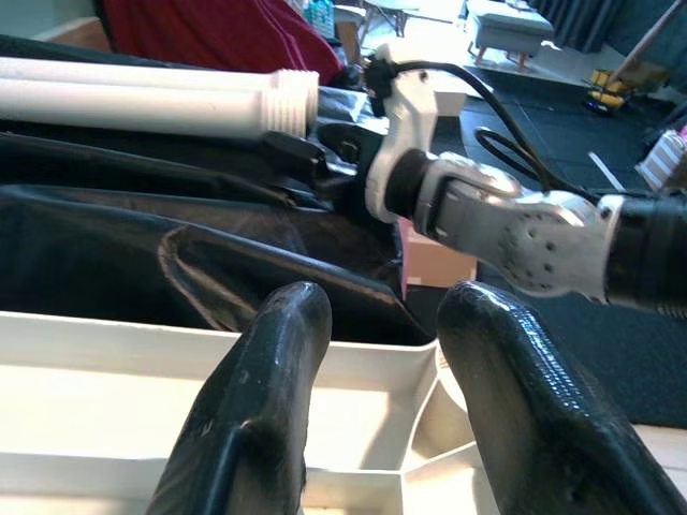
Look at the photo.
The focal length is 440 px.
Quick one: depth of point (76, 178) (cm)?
27.1 centimetres

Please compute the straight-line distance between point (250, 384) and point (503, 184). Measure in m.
0.223 metres

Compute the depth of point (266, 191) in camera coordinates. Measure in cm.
28.8 centimetres

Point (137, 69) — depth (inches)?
12.9 inches

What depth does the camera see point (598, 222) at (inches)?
8.5 inches

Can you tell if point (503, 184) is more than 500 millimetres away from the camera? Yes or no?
no

